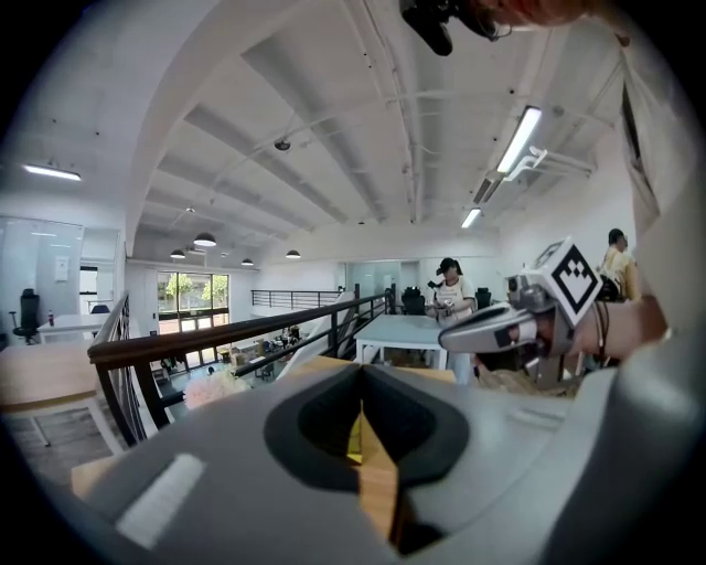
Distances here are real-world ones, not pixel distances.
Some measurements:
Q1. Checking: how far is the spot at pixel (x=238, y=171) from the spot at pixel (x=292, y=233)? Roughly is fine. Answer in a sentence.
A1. I'd say 402 centimetres.

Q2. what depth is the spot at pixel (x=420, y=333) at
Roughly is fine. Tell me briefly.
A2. Roughly 148 centimetres from the viewpoint.

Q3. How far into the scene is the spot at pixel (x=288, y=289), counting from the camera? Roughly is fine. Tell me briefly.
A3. Around 675 centimetres.

